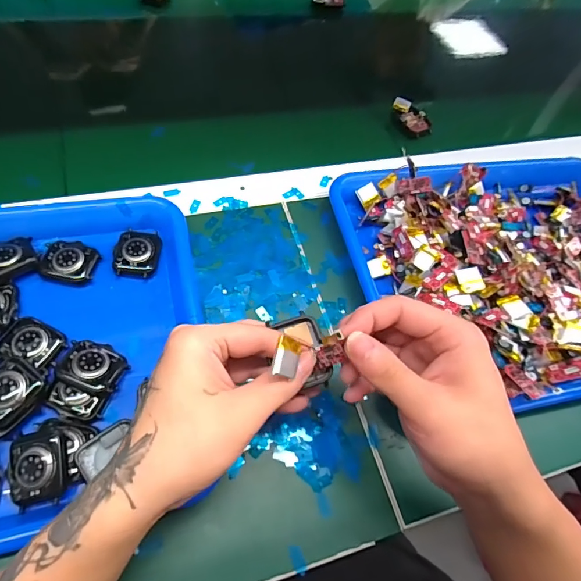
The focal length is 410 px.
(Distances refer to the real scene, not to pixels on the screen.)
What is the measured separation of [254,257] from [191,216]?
0.246 feet

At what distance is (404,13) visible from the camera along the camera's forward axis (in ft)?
3.694

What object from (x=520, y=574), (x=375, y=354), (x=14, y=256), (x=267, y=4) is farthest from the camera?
(x=267, y=4)

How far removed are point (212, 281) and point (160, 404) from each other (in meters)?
0.168

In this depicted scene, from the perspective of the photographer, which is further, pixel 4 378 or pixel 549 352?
pixel 549 352

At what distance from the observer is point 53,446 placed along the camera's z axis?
260mm

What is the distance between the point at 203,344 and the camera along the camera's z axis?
21.9cm

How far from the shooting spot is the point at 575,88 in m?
1.066

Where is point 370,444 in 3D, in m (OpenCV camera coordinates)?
(0.061, 0.120, 0.325)

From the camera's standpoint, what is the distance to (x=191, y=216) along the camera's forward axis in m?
0.391

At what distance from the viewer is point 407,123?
505mm

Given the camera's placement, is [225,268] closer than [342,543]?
No

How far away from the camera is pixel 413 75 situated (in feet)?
4.116

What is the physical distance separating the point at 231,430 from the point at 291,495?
119 mm

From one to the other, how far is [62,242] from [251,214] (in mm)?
173

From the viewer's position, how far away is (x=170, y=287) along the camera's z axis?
0.347 m

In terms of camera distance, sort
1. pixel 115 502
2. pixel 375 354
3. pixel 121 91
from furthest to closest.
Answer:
pixel 121 91, pixel 375 354, pixel 115 502

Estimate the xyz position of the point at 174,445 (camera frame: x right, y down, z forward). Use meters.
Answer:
(-0.058, 0.077, 0.201)

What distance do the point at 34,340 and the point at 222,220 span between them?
0.631ft

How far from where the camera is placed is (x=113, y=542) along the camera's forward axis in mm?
193

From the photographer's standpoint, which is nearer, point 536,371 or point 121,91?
point 536,371

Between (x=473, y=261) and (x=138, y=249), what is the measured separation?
291mm

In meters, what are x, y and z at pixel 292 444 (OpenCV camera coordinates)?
(0.001, 0.116, 0.312)
